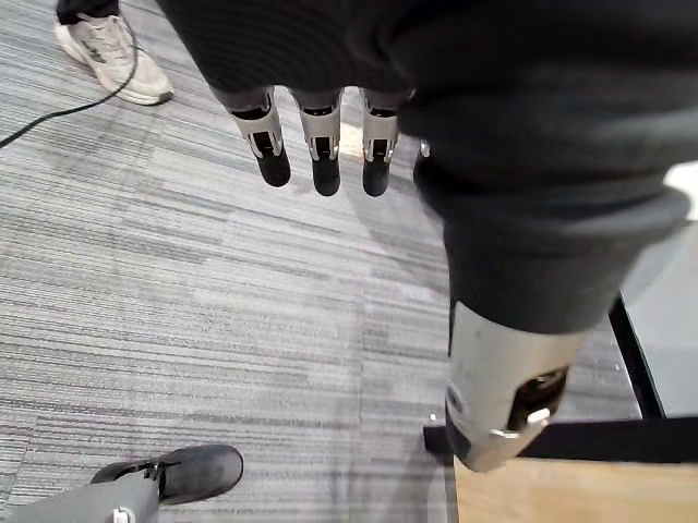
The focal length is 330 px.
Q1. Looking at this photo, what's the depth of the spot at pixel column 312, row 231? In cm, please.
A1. About 79.5 cm.

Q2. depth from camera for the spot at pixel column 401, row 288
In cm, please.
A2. About 81.2 cm.

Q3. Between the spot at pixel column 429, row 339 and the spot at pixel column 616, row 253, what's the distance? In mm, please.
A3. About 742 mm.

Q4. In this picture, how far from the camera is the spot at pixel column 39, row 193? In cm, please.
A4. About 61.5 cm.

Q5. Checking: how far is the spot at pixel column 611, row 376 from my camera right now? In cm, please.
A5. About 99.4 cm.

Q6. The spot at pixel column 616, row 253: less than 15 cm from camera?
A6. Yep.

